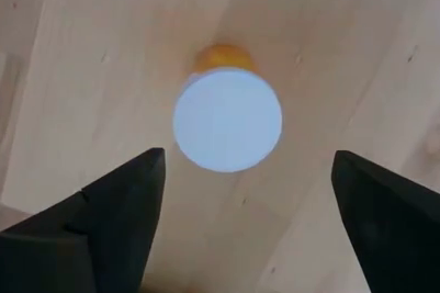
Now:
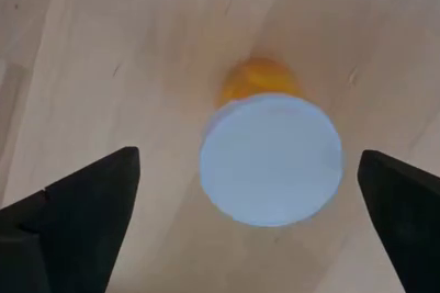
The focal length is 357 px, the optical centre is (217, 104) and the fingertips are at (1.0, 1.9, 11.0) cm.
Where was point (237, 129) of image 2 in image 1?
[198, 98]
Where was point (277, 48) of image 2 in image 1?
[236, 36]
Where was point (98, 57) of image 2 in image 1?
[85, 47]
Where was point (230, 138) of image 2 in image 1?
[193, 105]
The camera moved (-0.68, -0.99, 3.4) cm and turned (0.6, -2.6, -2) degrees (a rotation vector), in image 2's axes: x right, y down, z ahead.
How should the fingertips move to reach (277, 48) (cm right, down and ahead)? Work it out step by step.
Match in image 1: (236, 36)
Lens distortion: small
Without the rotation = (236, 36) rotated by (-0.6, 2.6, 2) degrees = (255, 41)
Parallax in x = 255 − 277 = -22 px
Pixels from centre = 255 − 217 = 38 px
Depth = (focal length × move right − pixels from centre × move ahead) ÷ parallax = (357 × (-0.68) − 38 × 3.4) ÷ (-22) = (-242.76 − 129.2) ÷ (-22) = -371.96 ÷ (-22) = 16.9 cm
Right of the camera = (x − centre x) × depth ÷ focal length = (277 − 217) × 16.9 ÷ 357 = 2.8 cm
Down from the camera = (y − centre y) × depth ÷ focal length = (48 − 104) × 16.9 ÷ 357 = -2.7 cm
Offset = (right, down, depth) − fingertips = (2.8, -2.7, 16.9) − (1.0, 1.9, 11.0) = (1.8, -4.6, 5.9) cm
Between the fingers? no
